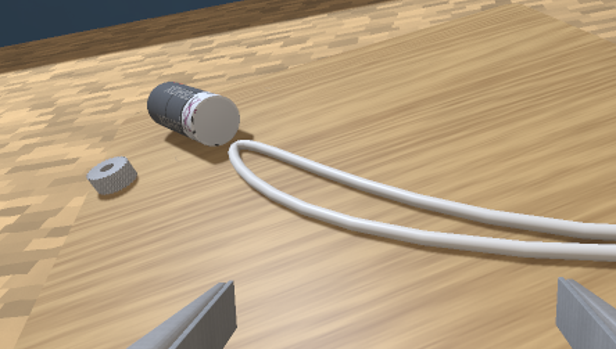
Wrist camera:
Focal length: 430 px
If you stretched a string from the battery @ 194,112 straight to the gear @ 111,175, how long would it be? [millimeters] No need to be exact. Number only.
59
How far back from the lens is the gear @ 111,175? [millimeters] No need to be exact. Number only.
282
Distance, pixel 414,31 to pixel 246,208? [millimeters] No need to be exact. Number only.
237
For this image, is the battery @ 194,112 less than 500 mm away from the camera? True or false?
true
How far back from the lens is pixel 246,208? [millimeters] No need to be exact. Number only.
233
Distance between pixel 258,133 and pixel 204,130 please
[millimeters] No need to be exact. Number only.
33
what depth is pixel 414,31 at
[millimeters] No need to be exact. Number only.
369
